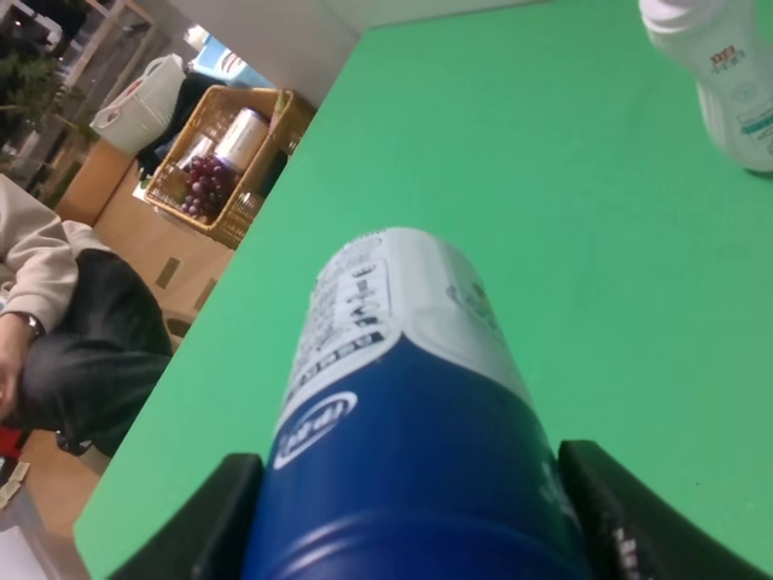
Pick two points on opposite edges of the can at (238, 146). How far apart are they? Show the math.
Real size ≈ 11.9 cm
Opposite edges: (226, 166), (260, 114)
Size in the image = √((260 − 226)² + (166 − 114)²) = 62 px
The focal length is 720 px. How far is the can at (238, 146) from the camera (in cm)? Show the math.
Depth = focal length × real size / size in the image = 720 × 11.9 / 62 = 138.2 cm
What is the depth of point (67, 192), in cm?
417.6
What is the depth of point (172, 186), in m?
1.575
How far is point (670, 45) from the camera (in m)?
0.312
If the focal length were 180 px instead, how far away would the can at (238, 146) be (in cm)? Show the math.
Depth = focal length × real size / size in the image = 180 × 11.9 / 62 = 34.5 cm
